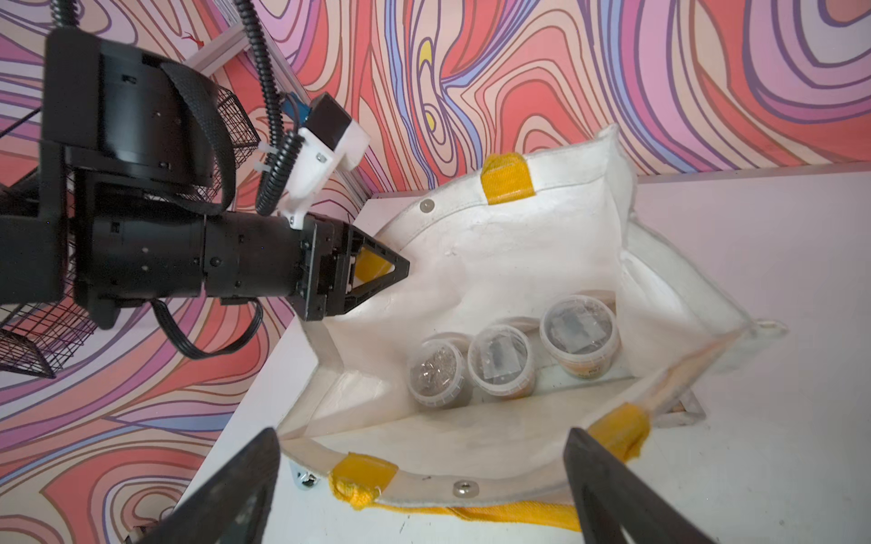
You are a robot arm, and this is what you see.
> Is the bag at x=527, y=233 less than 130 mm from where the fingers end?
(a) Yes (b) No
(b) No
